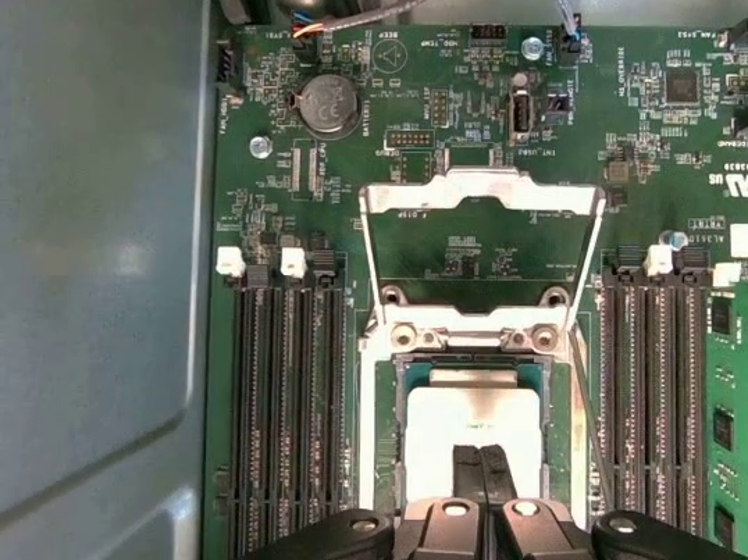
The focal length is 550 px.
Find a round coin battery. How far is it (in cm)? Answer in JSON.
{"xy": [332, 107], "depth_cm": 18.6}
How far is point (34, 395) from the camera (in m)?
0.113
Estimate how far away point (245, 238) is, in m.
0.190
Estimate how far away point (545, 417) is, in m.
0.183
